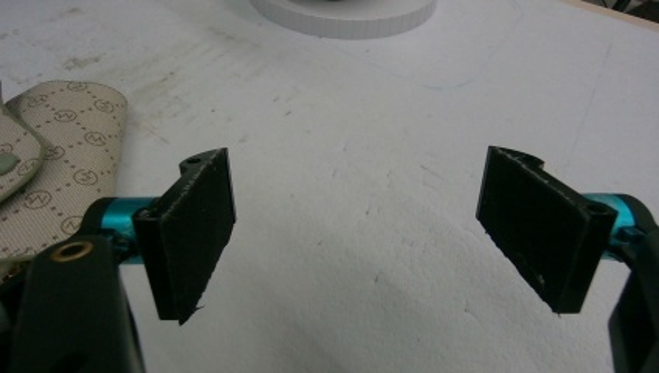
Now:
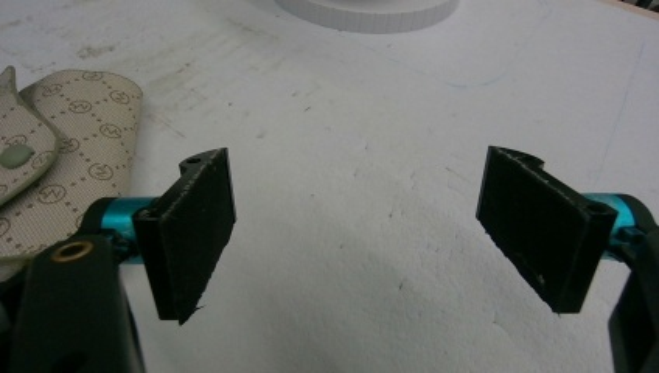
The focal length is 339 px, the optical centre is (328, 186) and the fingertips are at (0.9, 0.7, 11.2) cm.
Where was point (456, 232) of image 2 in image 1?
[429, 226]
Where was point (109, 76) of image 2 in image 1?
[93, 86]
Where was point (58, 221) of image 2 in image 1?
[43, 225]
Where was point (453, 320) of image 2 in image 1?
[425, 310]
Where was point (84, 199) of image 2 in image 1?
[69, 204]
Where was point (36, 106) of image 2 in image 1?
[22, 116]
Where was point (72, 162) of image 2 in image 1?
[57, 169]
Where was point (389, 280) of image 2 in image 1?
[365, 274]
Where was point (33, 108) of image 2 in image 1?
[19, 118]
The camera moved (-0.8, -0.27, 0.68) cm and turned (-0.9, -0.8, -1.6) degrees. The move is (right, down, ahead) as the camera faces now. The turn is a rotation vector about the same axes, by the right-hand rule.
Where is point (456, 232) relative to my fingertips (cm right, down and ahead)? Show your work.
Match in image 1: (429, 226)
Lens distortion: small
With the camera's turn undone = (429, 226) rotated by (0.9, 0.8, 1.6) degrees = (433, 224)
Shift in x = 433 − 456 = -23 px
Pixels from centre = 433 − 328 = 105 px
Depth = (focal length × move right − pixels from centre × move ahead) / shift = (339 × (-0.8) − 105 × 0.68) / (-23) = (-271.2 − 71.4) / (-23) = -342.6 / (-23) = 14.9 cm
Right of the camera = (x − centre x) × depth / focal length = (456 − 328) × 14.9 / 339 = 5.6 cm
Down from the camera = (y − centre y) × depth / focal length = (232 − 186) × 14.9 / 339 = 2.0 cm
Offset = (right, down, depth) − fingertips = (5.6, 2.0, 14.9) − (0.9, 0.7, 11.2) = (4.7, 1.3, 3.7) cm
Would the fingertips close on that exact spot? no
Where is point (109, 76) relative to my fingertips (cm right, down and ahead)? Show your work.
Match in image 1: (93, 86)
Lens distortion: small
With the camera's turn undone = (93, 86) rotated by (0.9, 0.8, 1.6) degrees = (102, 75)
Shift in x = 102 − 109 = -7 px, too small to triangulate
Depth ≈ 16.8 cm
Right of the camera ≈ -11.0 cm
Down from the camera ≈ -5.5 cm
Offset = (right, down, depth) − fingertips = (-11.0, -5.5, 16.8) − (0.9, 0.7, 11.2) = (-11.9, -6.2, 5.6) cm
Would the fingertips close on that exact spot? no
